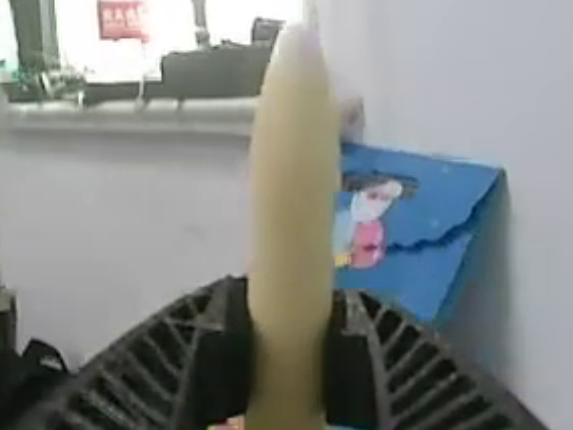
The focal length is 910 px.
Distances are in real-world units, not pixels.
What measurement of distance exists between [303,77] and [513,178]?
500 millimetres

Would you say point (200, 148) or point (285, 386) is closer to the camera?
point (285, 386)

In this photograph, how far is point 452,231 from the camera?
0.593 m

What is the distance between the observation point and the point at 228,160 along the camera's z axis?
2.770 feet

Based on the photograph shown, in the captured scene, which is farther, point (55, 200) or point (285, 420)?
point (55, 200)

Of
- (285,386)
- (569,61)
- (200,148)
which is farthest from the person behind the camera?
(200,148)

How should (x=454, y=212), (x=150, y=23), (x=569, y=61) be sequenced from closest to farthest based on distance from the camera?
(x=569, y=61) < (x=454, y=212) < (x=150, y=23)

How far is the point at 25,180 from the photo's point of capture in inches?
47.00

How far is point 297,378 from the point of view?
12.4 cm

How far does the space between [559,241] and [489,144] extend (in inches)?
3.16

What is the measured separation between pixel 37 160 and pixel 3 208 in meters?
0.134

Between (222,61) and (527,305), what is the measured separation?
0.388 metres

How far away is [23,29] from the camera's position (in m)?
1.430

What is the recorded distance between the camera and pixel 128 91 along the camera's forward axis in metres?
0.973

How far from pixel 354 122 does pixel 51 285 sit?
1.978 ft

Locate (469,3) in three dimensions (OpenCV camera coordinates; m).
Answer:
(0.123, -0.142, 0.597)

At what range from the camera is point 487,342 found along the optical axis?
24.58 inches

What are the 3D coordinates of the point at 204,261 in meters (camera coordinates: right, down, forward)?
(-0.079, 0.044, 0.897)

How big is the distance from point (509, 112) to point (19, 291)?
84.8 centimetres

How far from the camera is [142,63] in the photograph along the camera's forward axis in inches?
40.20

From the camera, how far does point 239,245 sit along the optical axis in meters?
0.846

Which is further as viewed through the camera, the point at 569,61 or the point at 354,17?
the point at 354,17

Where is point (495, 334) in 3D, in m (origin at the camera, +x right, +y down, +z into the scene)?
(0.142, 0.081, 0.619)
